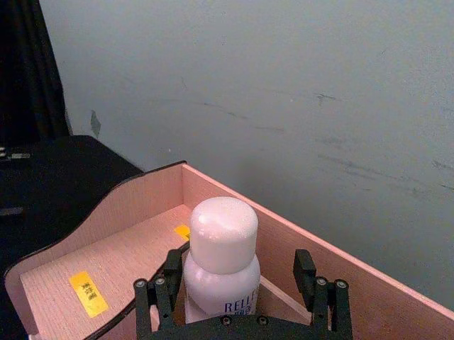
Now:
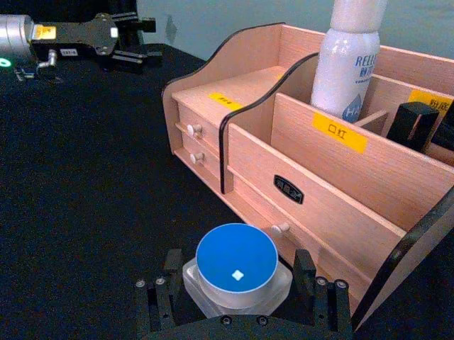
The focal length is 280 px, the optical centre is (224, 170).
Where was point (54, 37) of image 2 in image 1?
out of view
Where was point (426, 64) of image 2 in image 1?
[331, 258]
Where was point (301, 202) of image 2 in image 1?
out of view
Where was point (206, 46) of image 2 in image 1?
[128, 146]
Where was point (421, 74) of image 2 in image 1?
[328, 267]
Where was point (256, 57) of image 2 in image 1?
[151, 204]
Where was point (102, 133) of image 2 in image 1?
out of view
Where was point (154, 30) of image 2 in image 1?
[30, 165]
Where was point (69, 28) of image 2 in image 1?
out of view
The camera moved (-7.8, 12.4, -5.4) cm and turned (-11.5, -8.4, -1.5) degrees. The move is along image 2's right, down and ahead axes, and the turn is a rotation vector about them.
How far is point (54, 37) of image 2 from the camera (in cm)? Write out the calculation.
In image 1: out of view, so can't triangulate
Depth by eye ~ 33.3 cm
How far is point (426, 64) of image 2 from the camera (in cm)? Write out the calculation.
In image 1: (331, 258)
Lens distortion: small
Corrected for the turn = (331, 258) rotated by (11.5, 8.4, 1.5) degrees = (373, 206)
Shift in y = 206 - 64 = 142 px
Pixels from centre = 206 - 170 = 36 px
Depth = (focal length * move down - pixels from centre * move ahead) / shift = (280 * 12.4 - 36 * (-5.4)) / 142 = (3472 - (-194.4)) / 142 = 3666.4 / 142 = 25.8 cm
